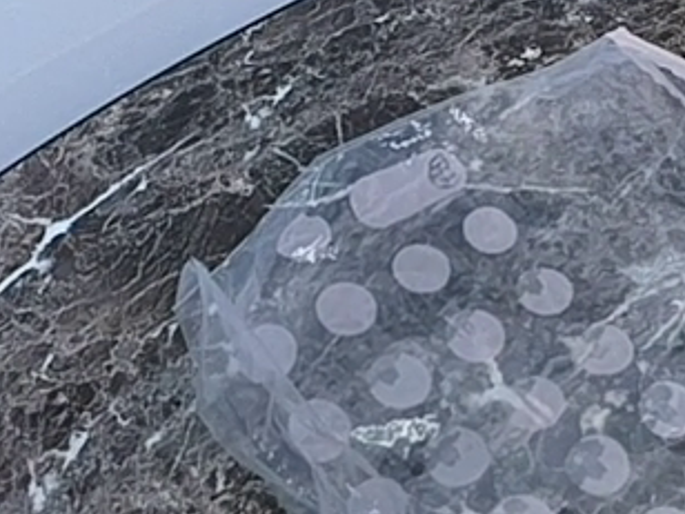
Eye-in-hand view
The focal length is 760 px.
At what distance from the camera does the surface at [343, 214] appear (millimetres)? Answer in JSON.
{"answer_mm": 365}

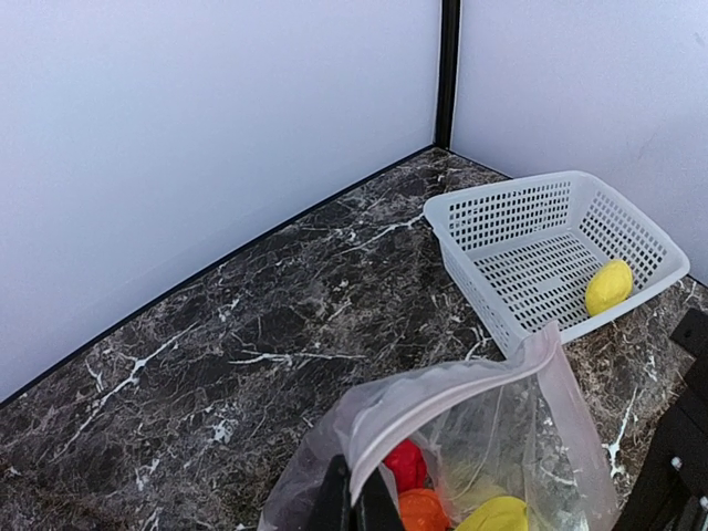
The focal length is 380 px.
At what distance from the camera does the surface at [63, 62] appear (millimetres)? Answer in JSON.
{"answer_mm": 310}

